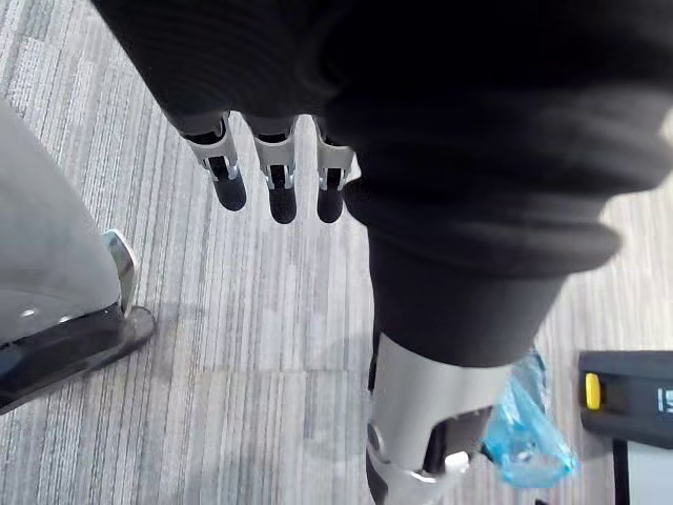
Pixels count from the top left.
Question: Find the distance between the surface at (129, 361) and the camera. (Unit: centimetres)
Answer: That's 45.5 centimetres.

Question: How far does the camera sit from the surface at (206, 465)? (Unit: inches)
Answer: It's 19.1 inches away.

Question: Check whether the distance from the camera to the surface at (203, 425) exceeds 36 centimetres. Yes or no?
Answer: Yes.

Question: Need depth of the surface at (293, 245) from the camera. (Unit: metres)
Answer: I'd estimate 0.596 metres.

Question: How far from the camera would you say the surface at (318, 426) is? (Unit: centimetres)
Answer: Approximately 58.1 centimetres.

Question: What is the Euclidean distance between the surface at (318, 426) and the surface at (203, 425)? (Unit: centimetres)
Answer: Close to 19.8 centimetres.

